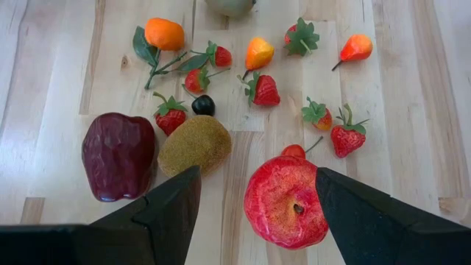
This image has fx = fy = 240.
To drag a cursor across this photo from the dark red apple to the large magenta-red fruit at x=285, y=202, which way would you move the mouse, right or left?
Answer: right
A curtain drawn sideways across the camera's view hides the dark red apple sooner than the large magenta-red fruit at x=285, y=202. Was it drawn from the left or right?
Answer: left
